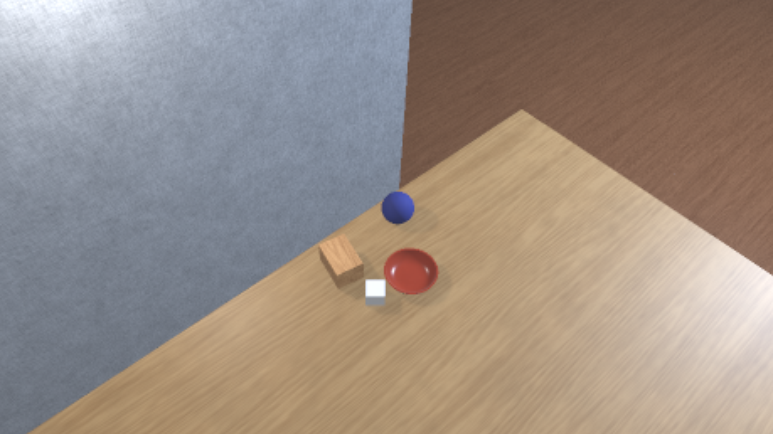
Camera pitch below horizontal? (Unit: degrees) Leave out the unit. 52
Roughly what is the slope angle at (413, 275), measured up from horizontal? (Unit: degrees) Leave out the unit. 1
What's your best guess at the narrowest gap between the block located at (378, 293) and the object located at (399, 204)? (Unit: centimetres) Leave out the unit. 12
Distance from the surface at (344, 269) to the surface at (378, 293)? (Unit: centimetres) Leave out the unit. 6
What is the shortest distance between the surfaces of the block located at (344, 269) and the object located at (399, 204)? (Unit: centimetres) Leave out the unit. 8
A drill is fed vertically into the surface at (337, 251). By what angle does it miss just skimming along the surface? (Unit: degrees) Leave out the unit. 90
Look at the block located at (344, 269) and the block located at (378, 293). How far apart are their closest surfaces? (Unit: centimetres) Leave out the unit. 2
